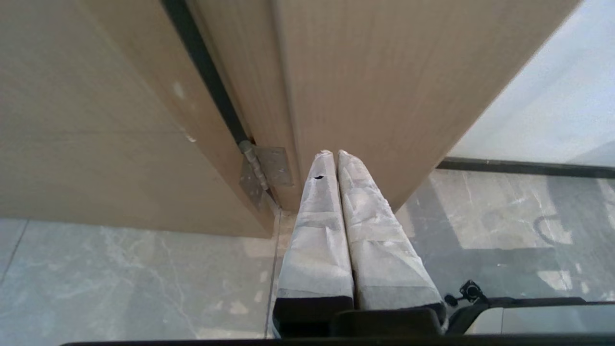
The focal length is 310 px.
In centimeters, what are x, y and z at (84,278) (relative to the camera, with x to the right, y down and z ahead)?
(-49.9, 22.4, 69.2)

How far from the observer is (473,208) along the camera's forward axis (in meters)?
0.74

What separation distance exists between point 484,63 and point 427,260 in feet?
1.81

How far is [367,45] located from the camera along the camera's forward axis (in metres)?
0.23

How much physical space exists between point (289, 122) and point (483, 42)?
0.664 feet

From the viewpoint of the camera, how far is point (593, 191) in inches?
29.16

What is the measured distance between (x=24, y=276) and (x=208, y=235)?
43.0 centimetres

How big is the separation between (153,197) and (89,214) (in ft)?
0.88

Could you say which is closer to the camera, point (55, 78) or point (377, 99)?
point (55, 78)

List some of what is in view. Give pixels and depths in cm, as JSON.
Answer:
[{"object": "door hinge", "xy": [266, 167], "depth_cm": 49.7}]

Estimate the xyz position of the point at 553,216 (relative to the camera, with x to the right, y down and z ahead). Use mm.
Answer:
(567, 90, 722)

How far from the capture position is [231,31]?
0.24 m

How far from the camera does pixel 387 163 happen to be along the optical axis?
419 millimetres

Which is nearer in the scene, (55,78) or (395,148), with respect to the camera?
(55,78)

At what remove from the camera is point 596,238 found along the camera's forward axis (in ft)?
2.30

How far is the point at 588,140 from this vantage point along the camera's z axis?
2.078ft

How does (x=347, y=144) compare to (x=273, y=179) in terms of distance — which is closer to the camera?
(x=347, y=144)

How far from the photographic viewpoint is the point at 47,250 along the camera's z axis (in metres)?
0.72
